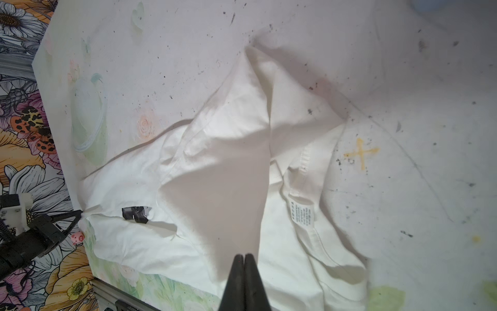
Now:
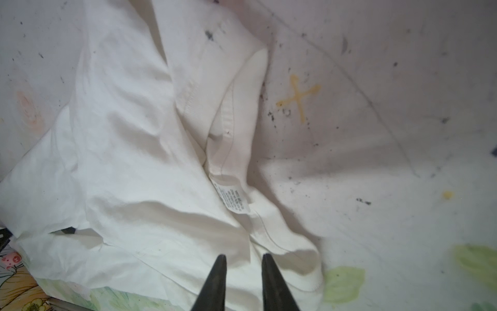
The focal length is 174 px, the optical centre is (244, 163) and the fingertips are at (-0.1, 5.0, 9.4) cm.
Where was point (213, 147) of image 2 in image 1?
[291, 176]
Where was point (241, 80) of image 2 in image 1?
[322, 138]
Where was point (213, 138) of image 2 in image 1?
[290, 170]
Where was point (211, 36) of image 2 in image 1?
[311, 112]
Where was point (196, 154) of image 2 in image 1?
[276, 179]
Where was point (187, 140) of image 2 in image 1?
[272, 169]
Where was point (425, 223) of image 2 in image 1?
[457, 259]
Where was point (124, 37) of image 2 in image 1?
[251, 99]
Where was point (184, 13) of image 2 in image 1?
[296, 98]
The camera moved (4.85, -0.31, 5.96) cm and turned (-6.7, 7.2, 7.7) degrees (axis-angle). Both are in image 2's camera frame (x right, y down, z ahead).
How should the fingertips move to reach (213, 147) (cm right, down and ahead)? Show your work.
Same point in image 1: (291, 176)
Lens distortion: small
Corrected for the turn = (291, 176) rotated by (6.7, -7.2, -7.7) degrees = (268, 151)
Disparity in x = 268 - 213 = 55 px
Pixels from centre = 268 - 244 = 24 px
Depth = (focal length * move right - pixels from centre * move ahead) / disparity = (174 * 4.85 - 24 * 5.96) / 55 = (843.9 - 143.04) / 55 = 700.86 / 55 = 12.7 cm
Right of the camera = (x - centre x) * depth / focal length = (213 - 244) * 12.7 / 174 = -2.3 cm
Down from the camera = (y - centre y) * depth / focal length = (147 - 163) * 12.7 / 174 = -1.2 cm
From the fingertips = (right, down, depth) - fingertips = (-2.3, -1.2, 12.7) - (-0.1, 5.0, 9.4) = (-2.2, -6.2, 3.3) cm
Between the fingers? no
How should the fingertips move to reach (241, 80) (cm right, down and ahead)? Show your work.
Same point in image 1: (322, 138)
Lens distortion: small
Corrected for the turn = (322, 138) rotated by (6.7, -7.2, -7.7) degrees = (293, 110)
Disparity in x = 293 - 241 = 52 px
Pixels from centre = 293 - 244 = 49 px
Depth = (focal length * move right - pixels from centre * move ahead) / disparity = (174 * 4.85 - 49 * 5.96) / 52 = (843.9 - 292.04) / 52 = 551.86 / 52 = 10.6 cm
Right of the camera ≈ -0.1 cm
Down from the camera ≈ -4.8 cm
From the fingertips = (right, down, depth) - fingertips = (-0.1, -4.8, 10.6) - (-0.1, 5.0, 9.4) = (0.0, -9.8, 1.2) cm
Between the fingers? no
